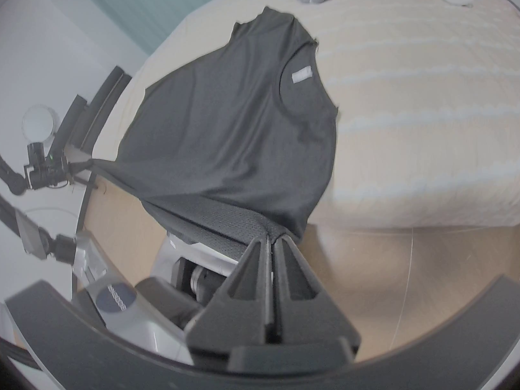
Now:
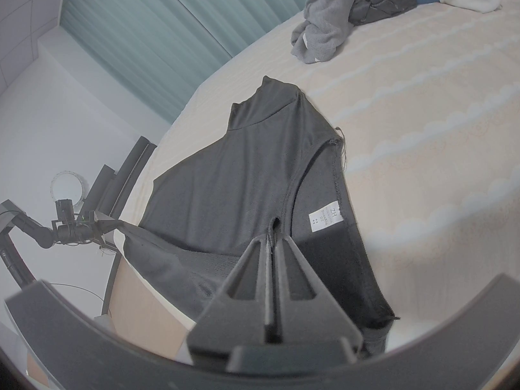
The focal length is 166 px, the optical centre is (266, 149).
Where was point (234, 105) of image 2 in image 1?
[236, 24]
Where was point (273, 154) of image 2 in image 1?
[269, 49]
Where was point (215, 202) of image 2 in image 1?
[219, 81]
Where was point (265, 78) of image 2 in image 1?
[266, 8]
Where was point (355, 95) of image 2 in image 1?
[331, 23]
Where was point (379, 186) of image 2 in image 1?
[334, 62]
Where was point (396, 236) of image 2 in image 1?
[341, 80]
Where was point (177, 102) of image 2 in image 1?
[159, 32]
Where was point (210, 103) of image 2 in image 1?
[207, 27]
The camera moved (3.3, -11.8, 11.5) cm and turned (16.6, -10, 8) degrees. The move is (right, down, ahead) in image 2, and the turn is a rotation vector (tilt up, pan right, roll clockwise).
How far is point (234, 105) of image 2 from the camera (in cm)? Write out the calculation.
Same point in image 1: (236, 24)
Lens distortion: too large to triangulate
Depth ≈ 41.0 cm
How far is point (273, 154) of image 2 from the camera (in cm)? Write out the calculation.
Same point in image 1: (269, 49)
Lens distortion: too large to triangulate
Depth ≈ 23.6 cm
